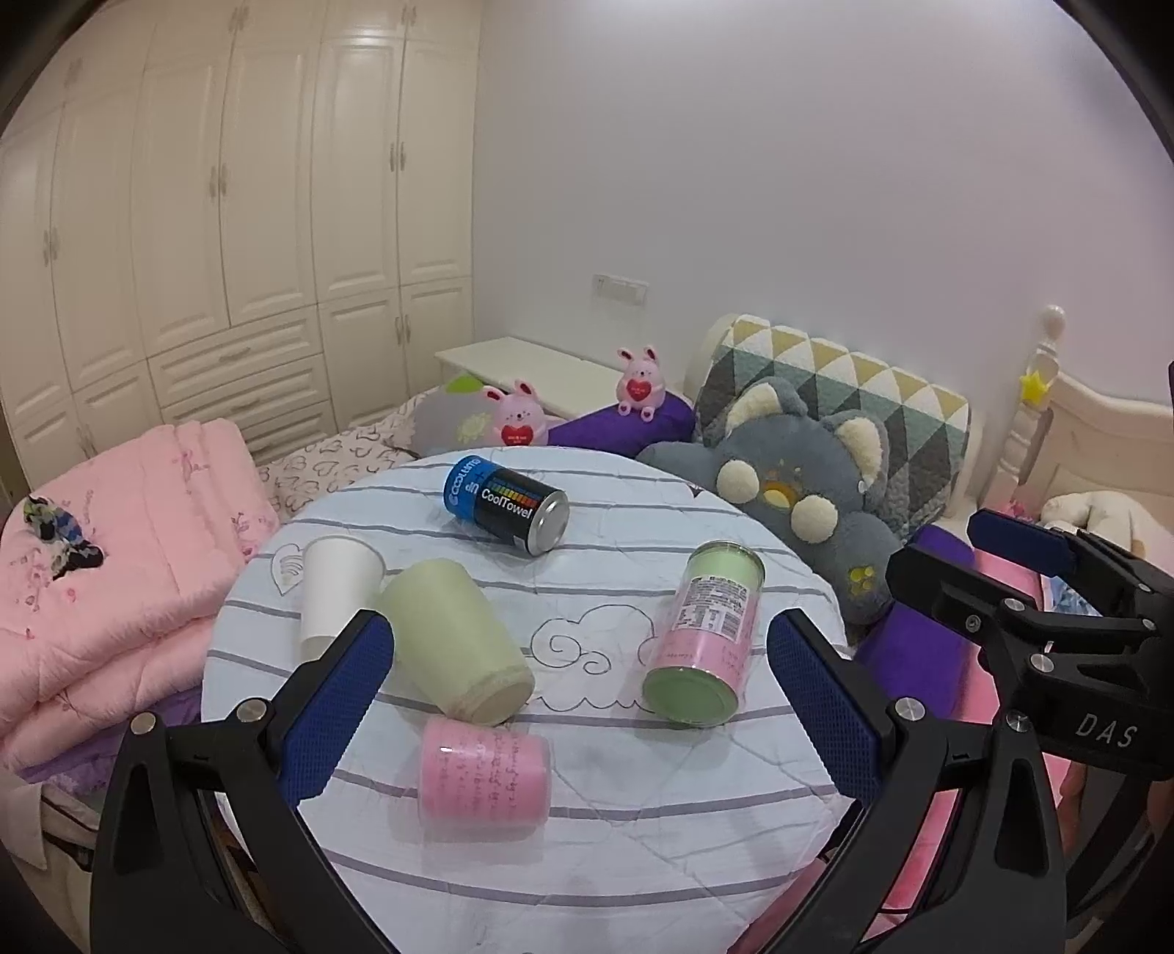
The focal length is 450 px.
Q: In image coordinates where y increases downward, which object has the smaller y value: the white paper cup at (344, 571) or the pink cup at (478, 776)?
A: The white paper cup
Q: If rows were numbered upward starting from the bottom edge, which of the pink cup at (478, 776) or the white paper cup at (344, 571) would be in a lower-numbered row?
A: The pink cup
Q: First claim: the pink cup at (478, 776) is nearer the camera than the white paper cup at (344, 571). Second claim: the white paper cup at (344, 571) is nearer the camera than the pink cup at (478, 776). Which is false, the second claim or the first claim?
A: The second claim
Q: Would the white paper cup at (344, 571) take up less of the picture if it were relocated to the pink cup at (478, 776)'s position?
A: No
